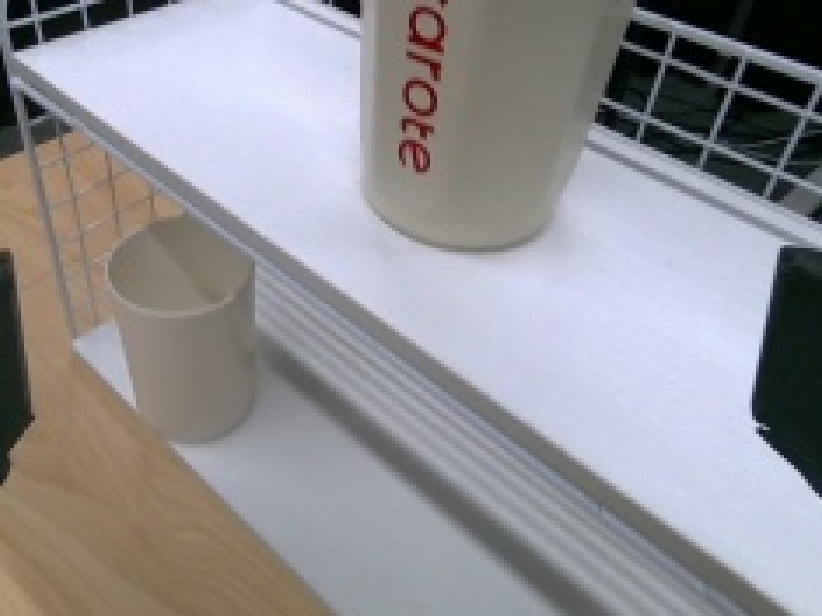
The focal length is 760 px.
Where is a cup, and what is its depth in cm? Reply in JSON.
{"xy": [183, 330], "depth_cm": 34.2}
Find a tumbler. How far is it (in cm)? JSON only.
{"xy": [508, 8], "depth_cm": 19.1}
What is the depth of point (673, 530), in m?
0.18
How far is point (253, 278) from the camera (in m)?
0.36
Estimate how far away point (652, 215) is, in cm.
27.1
